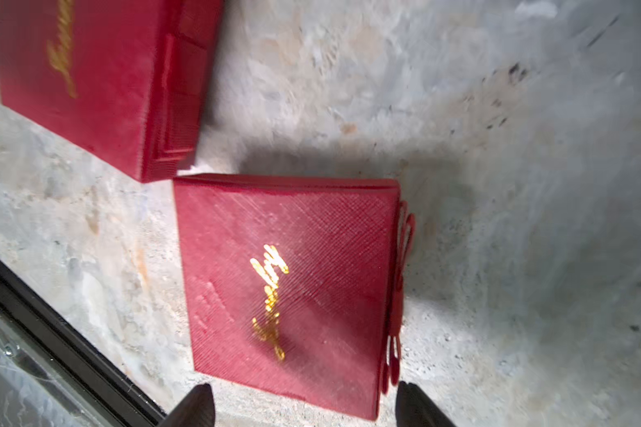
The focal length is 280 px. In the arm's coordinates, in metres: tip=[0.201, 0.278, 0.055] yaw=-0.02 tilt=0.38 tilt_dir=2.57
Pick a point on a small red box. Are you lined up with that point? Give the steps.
Small red box: at (104, 67)
Going straight down, the gripper lands at: (312, 372)
Error right in the image ≈ -0.082 m
Error up in the image ≈ 0.104 m
Image right, in the arm's axes = (cos(yaw), sin(yaw)) = (cos(-0.02), sin(-0.02)) = (1.000, -0.020)
Image up, in the arm's axes = (-sin(yaw), cos(yaw)) = (0.020, 1.000)
Move = error right · image right + error up · image up = -0.082 · (1.000, -0.020) + 0.104 · (0.020, 1.000) = (-0.080, 0.106) m
Goal = tip + move = (0.201, 0.278) + (-0.080, 0.106) = (0.121, 0.384) m
Distance to move = √((-0.080)² + 0.106²) = 0.133 m
Lined up (within 0.02 m)? 0.133 ≥ 0.02, so no
